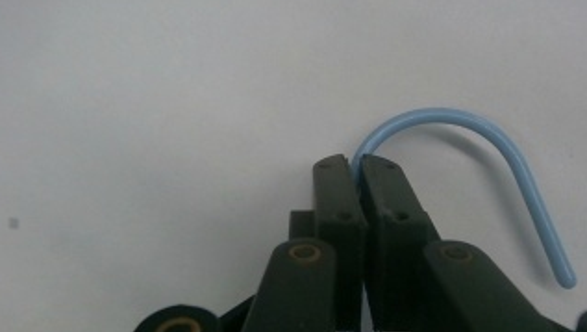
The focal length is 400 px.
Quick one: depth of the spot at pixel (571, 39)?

Measured from the camera, the spot at pixel (571, 39) is 4.5 inches away.

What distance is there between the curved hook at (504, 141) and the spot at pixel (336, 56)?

The straight-line distance between the curved hook at (504, 141) and the spot at pixel (336, 56) is 2.2 inches.

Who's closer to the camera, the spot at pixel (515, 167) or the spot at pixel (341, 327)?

Comparing the spot at pixel (515, 167) with the spot at pixel (341, 327), the nearer to the camera is the spot at pixel (341, 327).

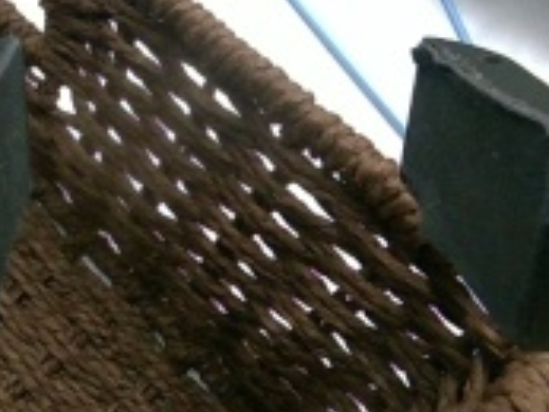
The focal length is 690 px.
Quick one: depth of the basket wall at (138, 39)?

Measured from the camera, the basket wall at (138, 39) is 6.8 inches away.

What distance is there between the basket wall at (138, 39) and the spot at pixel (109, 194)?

The straight-line distance between the basket wall at (138, 39) and the spot at pixel (109, 194) is 2.1 inches.

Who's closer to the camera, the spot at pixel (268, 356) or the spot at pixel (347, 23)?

Comparing the spot at pixel (268, 356) with the spot at pixel (347, 23), the nearer to the camera is the spot at pixel (268, 356).

